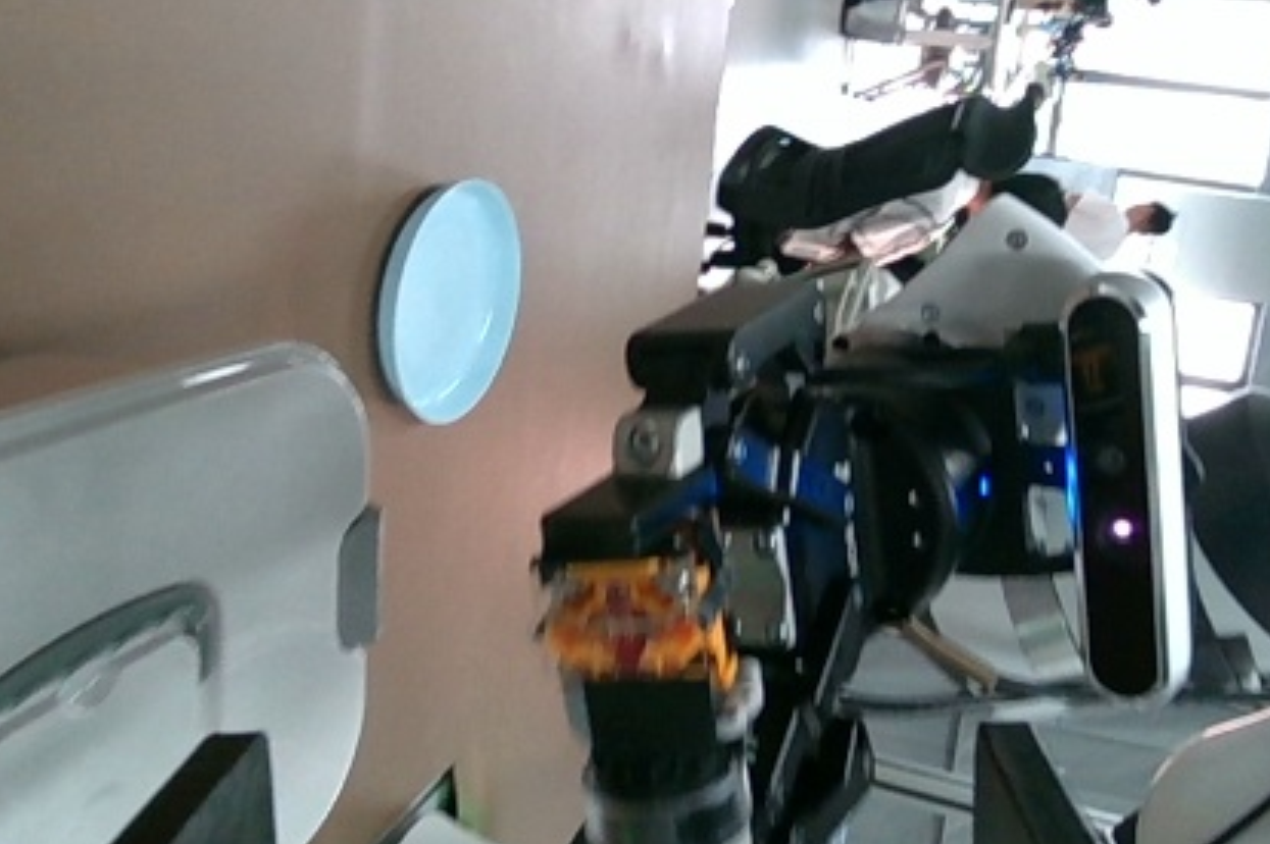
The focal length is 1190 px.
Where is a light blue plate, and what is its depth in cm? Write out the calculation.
Pixel: (448, 292)
Endpoints: (448, 188), (448, 420)
Apparent span = 420 - 188 = 232 px
Physical span ~ 17.8 cm
Depth = focal length * physical span / apparent span = 1190 * 17.8 / 232 = 91.3 cm
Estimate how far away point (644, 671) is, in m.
0.278
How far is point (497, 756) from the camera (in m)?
1.127
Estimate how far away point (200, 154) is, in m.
0.626
